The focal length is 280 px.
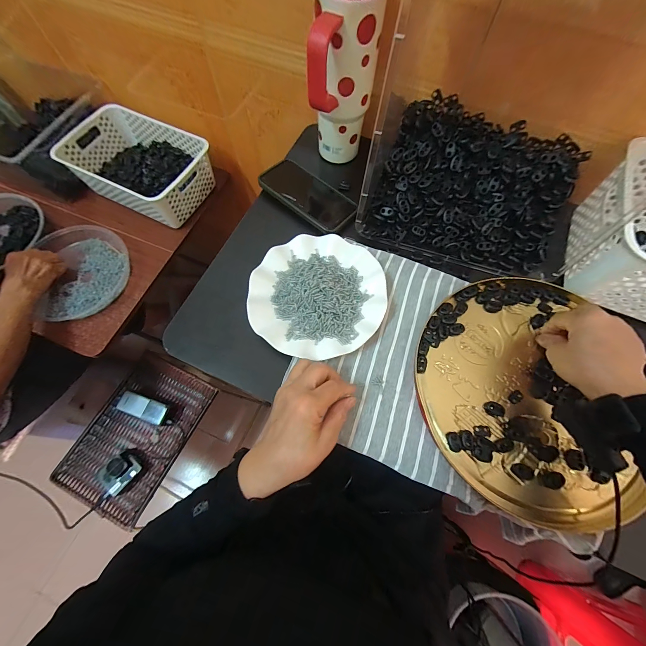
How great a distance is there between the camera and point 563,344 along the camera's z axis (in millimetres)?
310

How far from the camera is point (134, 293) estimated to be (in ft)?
2.091

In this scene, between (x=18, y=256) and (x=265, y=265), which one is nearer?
(x=265, y=265)

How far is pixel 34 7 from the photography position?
24.20 inches

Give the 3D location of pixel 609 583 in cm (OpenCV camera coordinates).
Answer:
(90.4, 81.9, 86.9)

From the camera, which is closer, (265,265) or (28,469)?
(265,265)

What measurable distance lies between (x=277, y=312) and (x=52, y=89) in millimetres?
1061

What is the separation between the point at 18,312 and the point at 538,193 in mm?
961

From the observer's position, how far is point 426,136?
0.394 m

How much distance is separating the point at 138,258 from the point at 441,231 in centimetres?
65.5

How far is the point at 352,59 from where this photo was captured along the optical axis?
0.348 meters

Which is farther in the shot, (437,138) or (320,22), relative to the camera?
(437,138)

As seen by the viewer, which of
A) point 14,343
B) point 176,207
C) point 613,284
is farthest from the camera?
point 176,207

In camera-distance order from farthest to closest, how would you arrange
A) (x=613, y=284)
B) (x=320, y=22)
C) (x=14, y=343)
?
(x=14, y=343) → (x=613, y=284) → (x=320, y=22)

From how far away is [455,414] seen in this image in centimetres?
34.0

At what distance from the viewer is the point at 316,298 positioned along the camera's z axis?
1.218ft

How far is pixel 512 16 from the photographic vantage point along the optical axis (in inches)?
13.04

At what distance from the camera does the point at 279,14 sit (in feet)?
1.442

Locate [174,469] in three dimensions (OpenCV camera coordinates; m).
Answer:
(-0.466, 0.457, 0.864)

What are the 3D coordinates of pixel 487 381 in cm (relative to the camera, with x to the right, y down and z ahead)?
(21.1, 7.5, 35.4)

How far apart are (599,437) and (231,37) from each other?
0.764m

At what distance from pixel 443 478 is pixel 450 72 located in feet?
1.767

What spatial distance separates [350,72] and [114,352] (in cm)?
121.2
